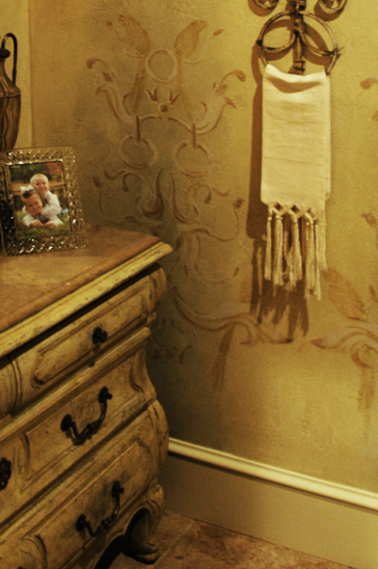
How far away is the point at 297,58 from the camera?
2058 millimetres

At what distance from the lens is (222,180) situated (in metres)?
2.23

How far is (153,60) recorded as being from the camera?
7.29 feet

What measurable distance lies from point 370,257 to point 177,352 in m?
0.58

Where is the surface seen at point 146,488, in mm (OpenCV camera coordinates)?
(-102, 467, 2190)

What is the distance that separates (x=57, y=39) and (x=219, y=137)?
0.52m

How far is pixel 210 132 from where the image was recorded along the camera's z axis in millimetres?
2210

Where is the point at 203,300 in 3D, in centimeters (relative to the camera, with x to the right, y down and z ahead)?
(4, 4, 234)

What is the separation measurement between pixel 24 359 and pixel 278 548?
1.05 meters

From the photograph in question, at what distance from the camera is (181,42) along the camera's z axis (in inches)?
85.9

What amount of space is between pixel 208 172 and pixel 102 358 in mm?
574

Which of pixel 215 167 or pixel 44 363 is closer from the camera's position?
pixel 44 363

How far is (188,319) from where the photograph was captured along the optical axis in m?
2.37

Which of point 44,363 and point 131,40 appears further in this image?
point 131,40

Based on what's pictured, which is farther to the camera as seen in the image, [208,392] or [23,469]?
[208,392]

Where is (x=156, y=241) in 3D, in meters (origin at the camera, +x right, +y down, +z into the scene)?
(-0.07, -0.10, 2.10)

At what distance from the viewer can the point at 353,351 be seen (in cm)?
221

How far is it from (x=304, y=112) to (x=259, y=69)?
16 centimetres

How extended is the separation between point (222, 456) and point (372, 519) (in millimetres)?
391

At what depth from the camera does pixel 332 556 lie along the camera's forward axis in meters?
2.36

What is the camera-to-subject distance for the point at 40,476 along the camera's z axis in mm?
1770
